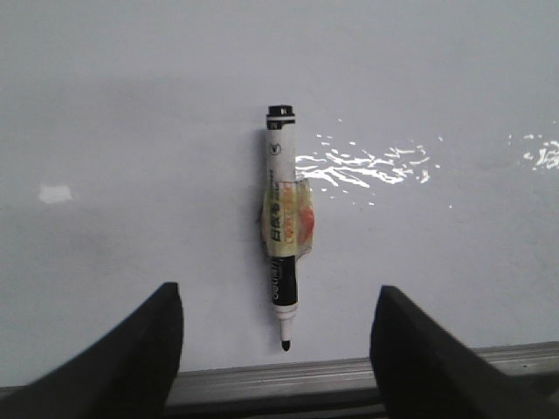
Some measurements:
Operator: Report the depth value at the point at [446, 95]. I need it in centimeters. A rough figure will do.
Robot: 25 cm.
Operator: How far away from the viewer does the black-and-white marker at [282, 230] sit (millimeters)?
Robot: 228 mm.
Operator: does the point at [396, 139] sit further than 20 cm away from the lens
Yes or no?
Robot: Yes.
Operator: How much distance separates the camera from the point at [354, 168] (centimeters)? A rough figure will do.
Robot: 25 cm.
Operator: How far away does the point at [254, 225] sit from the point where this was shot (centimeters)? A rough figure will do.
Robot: 25 cm.
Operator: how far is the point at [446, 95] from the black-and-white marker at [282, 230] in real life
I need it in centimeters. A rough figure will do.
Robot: 12 cm.
